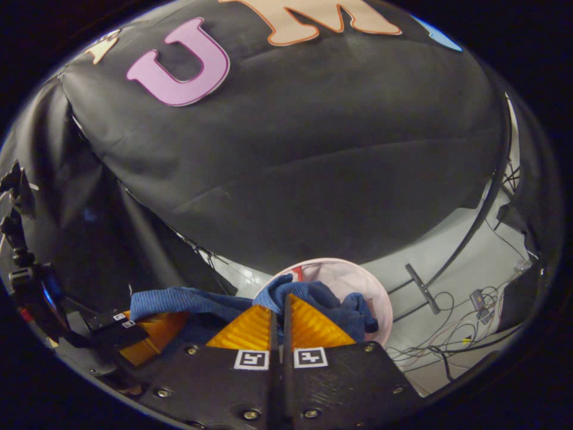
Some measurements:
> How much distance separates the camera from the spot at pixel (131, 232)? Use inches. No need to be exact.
Approx. 22 in
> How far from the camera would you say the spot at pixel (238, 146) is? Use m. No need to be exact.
Approx. 0.46 m
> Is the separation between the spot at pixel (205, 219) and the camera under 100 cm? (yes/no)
Yes
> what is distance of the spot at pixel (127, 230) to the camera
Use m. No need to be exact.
Approx. 0.55 m
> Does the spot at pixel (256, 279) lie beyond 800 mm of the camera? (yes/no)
Yes
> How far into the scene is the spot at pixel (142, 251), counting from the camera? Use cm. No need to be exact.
Approx. 60 cm
